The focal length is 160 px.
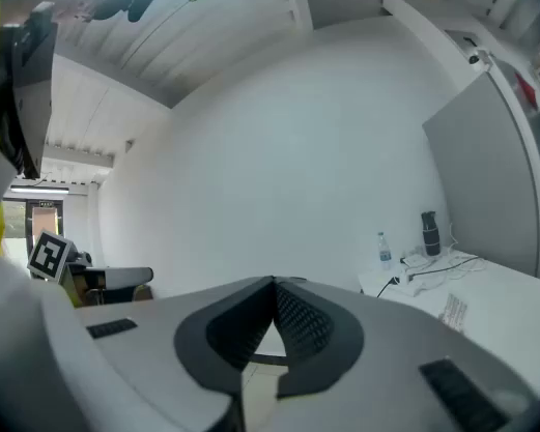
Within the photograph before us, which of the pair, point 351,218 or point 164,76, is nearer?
point 351,218

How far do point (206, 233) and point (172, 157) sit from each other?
0.860 meters

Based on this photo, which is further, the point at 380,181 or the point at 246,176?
the point at 246,176

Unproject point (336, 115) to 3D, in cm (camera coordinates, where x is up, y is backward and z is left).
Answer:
(64.3, -84.5, -43.1)

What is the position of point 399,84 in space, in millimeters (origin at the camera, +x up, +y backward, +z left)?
(894, -673, -910)

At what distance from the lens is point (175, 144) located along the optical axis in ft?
4.380

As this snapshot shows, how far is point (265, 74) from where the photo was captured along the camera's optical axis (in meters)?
0.981

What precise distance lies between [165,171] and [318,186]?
1.468 meters

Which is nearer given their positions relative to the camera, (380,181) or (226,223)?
(380,181)

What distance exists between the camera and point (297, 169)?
94.9 centimetres

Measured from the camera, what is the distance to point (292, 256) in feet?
3.239

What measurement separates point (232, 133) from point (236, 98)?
0.325 meters

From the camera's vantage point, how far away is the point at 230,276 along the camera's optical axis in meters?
1.145

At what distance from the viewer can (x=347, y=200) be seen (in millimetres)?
864

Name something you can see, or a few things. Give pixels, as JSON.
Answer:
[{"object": "table", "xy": [521, 294]}]

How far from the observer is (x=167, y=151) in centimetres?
138.2

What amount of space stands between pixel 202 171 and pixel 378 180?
4.192ft

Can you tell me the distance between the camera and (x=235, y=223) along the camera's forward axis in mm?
1110
